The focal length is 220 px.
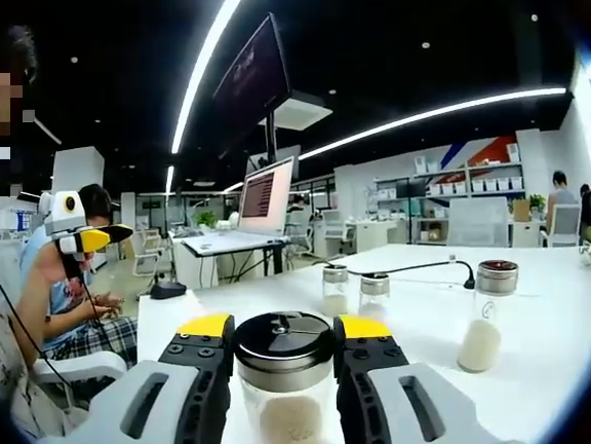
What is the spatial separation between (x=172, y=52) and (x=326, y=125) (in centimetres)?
314.4

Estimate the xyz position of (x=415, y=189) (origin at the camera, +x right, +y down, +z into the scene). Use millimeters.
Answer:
(2154, -569, 3447)

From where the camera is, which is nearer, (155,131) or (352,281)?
(352,281)

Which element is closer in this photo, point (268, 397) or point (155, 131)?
point (268, 397)

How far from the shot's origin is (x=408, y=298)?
1.288 ft

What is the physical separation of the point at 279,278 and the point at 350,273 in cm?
21.6

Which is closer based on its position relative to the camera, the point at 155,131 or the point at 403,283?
the point at 403,283

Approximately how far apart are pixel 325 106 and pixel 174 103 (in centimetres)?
244.4

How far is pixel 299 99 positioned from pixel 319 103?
0.352 metres

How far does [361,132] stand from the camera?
12.530 ft

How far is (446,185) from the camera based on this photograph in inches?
160.17

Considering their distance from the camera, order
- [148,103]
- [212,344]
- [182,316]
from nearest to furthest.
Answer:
[212,344] → [182,316] → [148,103]

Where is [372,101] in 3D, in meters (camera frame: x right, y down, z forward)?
(1.346, -2.041, 3.117)

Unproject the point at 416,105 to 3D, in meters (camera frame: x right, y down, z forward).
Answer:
(2.216, -2.085, 3.068)

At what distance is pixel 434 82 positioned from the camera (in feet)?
7.680

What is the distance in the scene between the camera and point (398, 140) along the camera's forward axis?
4.507 metres

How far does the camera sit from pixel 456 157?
392.7cm

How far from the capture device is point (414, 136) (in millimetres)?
4260

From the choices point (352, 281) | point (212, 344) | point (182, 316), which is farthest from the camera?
point (352, 281)

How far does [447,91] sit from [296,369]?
417.3 centimetres

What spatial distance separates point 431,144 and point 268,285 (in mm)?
5691

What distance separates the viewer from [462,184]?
3716mm

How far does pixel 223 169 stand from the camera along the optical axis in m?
5.092
